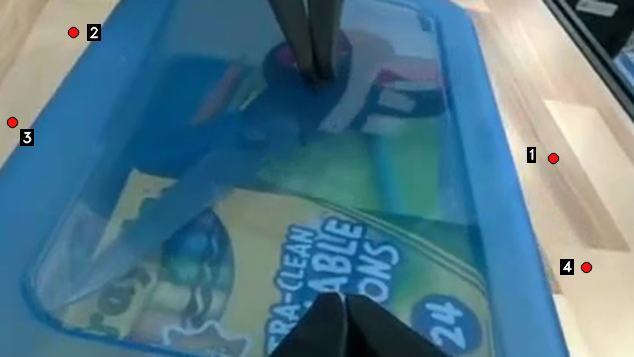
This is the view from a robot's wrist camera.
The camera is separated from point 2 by 27 cm.
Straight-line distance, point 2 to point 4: 25 cm.
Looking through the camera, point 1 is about 29 cm away.
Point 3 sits 21 cm from the camera.
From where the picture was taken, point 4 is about 23 cm away.
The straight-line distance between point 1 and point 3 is 25 cm.
